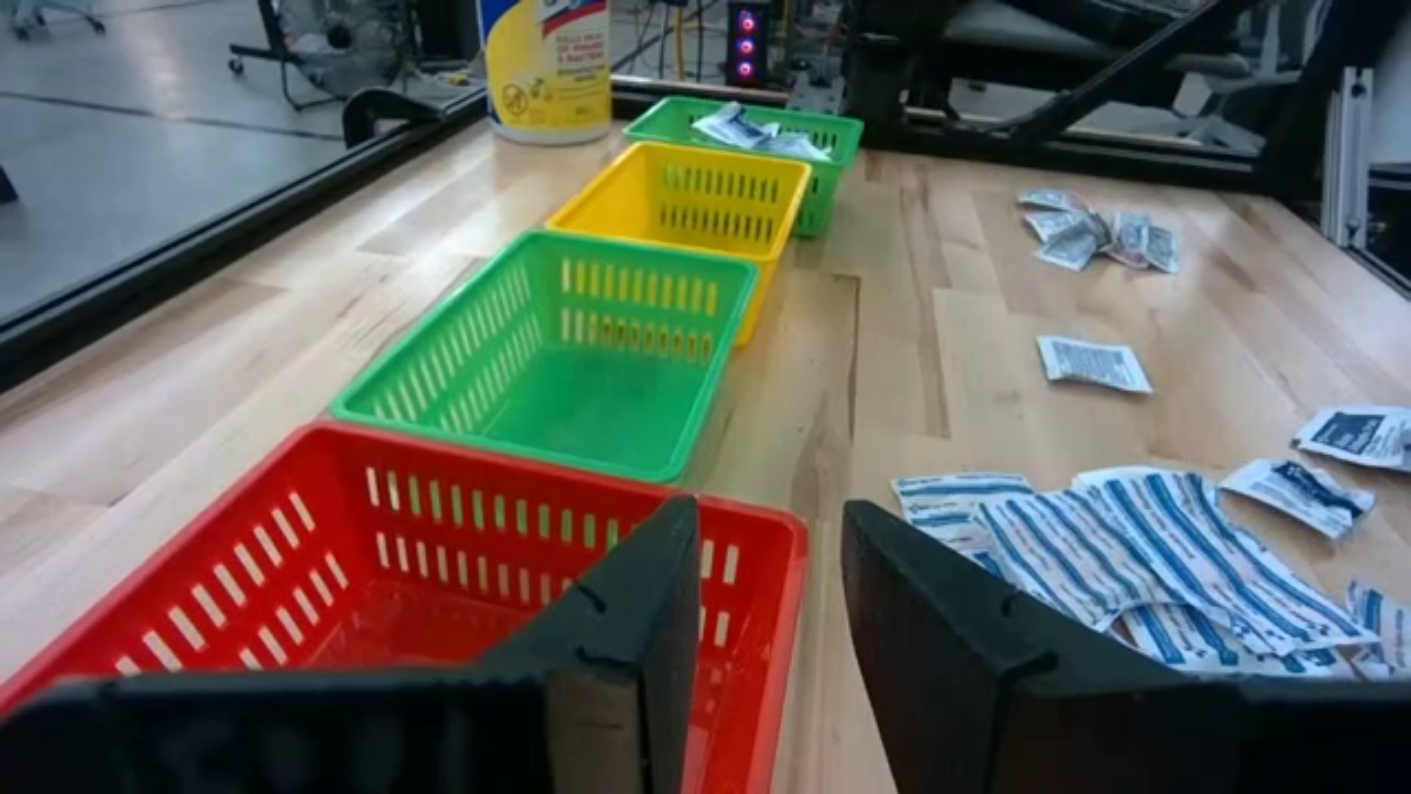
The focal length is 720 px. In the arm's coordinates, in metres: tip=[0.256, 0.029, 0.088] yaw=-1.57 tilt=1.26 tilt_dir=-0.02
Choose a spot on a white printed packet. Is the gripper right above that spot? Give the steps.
White printed packet: at (1282, 484)
Spot straight below the gripper: (739, 760)
Error right in the picture ≈ 0.260 m
Error up in the picture ≈ 0.160 m
Picture right, in the arm's axes = (cos(yaw), sin(yaw)) = (cos(-1.57), sin(-1.57)) = (0.001, -1.000)
Picture up, in the arm's axes = (-sin(yaw), cos(yaw)) = (1.000, 0.001)
Move = error right × picture right + error up × picture up = 0.260 × (0.001, -1.000) + 0.160 × (1.000, 0.001) = (0.160, -0.260) m
Target = tip + move = (0.256, 0.029) + (0.160, -0.260) = (0.416, -0.231) m
Length of the move = √(0.160² + (-0.260)²) = 0.305 m
Lined up (within 0.02 m)? 0.305 ≥ 0.02, so no
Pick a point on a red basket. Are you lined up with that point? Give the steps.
Red basket: at (389, 543)
Spot straight below the gripper: (739, 760)
Error right in the picture ≈ -0.119 m
Error up in the picture ≈ 0.096 m
Picture right, in the arm's axes = (cos(yaw), sin(yaw)) = (cos(-1.57), sin(-1.57)) = (0.001, -1.000)
Picture up, in the arm's axes = (-sin(yaw), cos(yaw)) = (1.000, 0.001)
Move = error right × picture right + error up × picture up = -0.119 × (0.001, -1.000) + 0.096 × (1.000, 0.001) = (0.096, 0.119) m
Target = tip + move = (0.256, 0.029) + (0.096, 0.119) = (0.352, 0.148) m
Length of the move = √(0.096² + 0.119²) = 0.153 m
Lined up (within 0.02 m)? 0.153 ≥ 0.02, so no
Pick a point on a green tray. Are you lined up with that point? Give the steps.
Green tray: at (561, 365)
Spot straight below the gripper: (739, 760)
Error right in the picture ≈ -0.083 m
Error up in the picture ≈ 0.239 m
Picture right, in the arm's axes = (cos(yaw), sin(yaw)) = (cos(-1.57), sin(-1.57)) = (0.001, -1.000)
Picture up, in the arm's axes = (-sin(yaw), cos(yaw)) = (1.000, 0.001)
Move = error right × picture right + error up × picture up = -0.083 × (0.001, -1.000) + 0.239 × (1.000, 0.001) = (0.239, 0.083) m
Target = tip + move = (0.256, 0.029) + (0.239, 0.083) = (0.495, 0.112) m
Length of the move = √(0.239² + 0.083²) = 0.253 m
Lined up (within 0.02 m)? 0.253 ≥ 0.02, so no
